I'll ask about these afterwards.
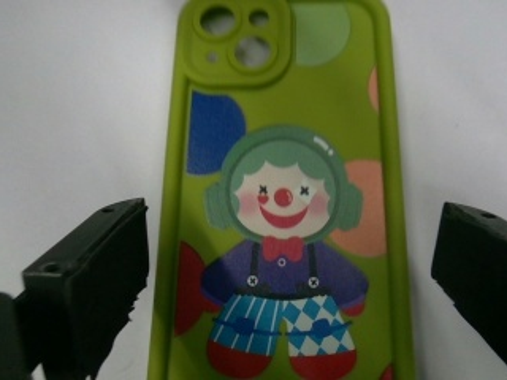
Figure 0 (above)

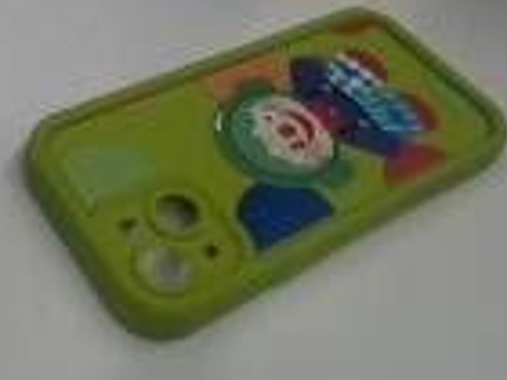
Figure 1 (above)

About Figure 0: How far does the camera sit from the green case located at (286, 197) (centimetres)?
Looks like 10.8 cm.
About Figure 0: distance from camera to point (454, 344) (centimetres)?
Depth: 10.6 cm.
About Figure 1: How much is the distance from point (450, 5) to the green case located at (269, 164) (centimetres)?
Straight line: 14.1 cm.
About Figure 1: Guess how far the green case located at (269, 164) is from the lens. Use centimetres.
That's 24.3 cm.
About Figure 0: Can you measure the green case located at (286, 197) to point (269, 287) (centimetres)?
My estimate is 2.8 cm.
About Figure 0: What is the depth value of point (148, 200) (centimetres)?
That's 12.2 cm.
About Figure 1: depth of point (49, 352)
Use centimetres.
Maybe 19.9 cm.
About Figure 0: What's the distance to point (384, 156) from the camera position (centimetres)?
The camera is 10.9 cm from point (384, 156).
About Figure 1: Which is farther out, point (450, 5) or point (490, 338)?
I think point (450, 5).
